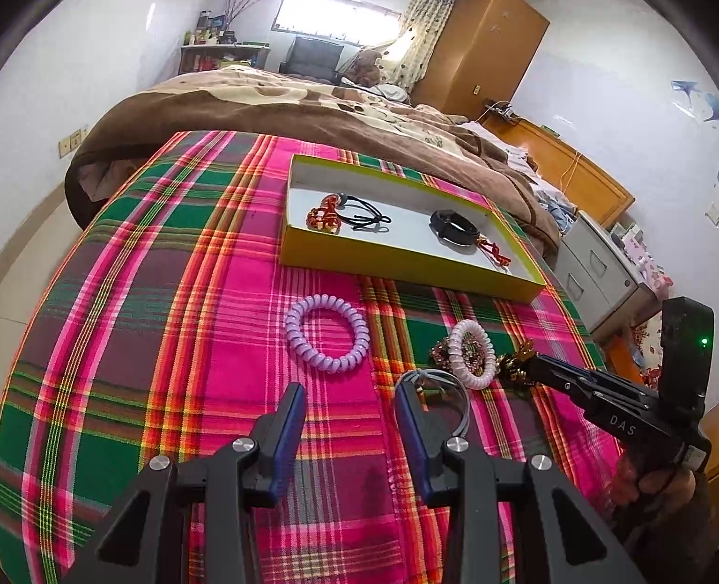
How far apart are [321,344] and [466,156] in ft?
4.222

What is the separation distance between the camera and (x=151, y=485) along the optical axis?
48 mm

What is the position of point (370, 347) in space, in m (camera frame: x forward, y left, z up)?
(0.183, -0.007, -0.036)

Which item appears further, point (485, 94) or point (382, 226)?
point (485, 94)

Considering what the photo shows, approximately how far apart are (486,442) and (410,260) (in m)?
0.145

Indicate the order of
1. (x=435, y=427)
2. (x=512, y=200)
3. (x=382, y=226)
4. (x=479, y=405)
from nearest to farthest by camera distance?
(x=435, y=427) → (x=479, y=405) → (x=382, y=226) → (x=512, y=200)

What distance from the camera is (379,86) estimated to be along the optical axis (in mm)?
2201

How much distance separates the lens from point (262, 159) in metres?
0.325

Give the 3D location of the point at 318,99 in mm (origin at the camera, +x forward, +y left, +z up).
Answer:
(939, 154, 759)

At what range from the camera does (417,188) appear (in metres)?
0.340

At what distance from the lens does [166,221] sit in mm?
198

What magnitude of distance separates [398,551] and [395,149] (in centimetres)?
85.5

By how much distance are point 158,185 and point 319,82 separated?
234.6cm

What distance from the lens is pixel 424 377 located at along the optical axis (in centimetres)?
16.3

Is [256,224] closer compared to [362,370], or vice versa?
[362,370]

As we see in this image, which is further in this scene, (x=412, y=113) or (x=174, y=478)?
(x=412, y=113)

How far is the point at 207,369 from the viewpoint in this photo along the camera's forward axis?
13.5cm

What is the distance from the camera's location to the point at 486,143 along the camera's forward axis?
129.2 cm

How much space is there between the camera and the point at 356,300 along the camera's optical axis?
0.208 m

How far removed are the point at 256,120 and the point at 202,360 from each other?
0.700m

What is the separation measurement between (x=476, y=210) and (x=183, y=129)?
0.673 meters

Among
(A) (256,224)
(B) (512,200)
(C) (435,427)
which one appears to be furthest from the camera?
(B) (512,200)

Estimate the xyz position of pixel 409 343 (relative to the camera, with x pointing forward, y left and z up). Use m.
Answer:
(0.197, -0.035, -0.035)
